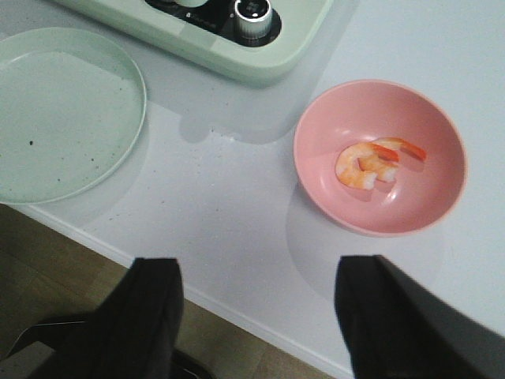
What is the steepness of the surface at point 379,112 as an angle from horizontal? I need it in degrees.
62
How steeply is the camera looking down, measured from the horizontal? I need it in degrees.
70
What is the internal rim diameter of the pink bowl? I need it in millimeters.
127
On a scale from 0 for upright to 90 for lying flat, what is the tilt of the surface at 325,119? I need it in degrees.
28
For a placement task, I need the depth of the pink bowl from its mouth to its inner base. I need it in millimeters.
49
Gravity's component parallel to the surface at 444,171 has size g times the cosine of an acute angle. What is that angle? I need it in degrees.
25
